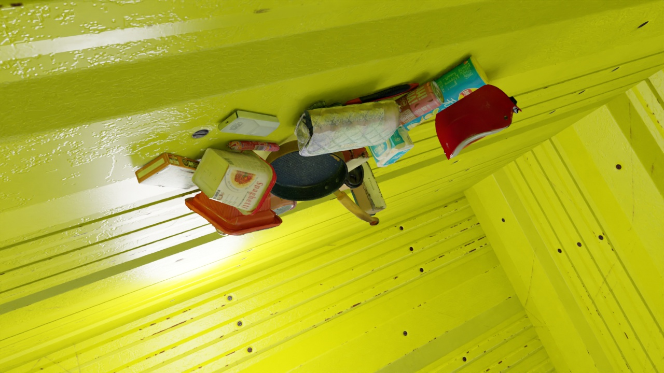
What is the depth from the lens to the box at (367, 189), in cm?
145.7
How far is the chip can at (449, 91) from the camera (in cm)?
107.8
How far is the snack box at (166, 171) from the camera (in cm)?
91.7
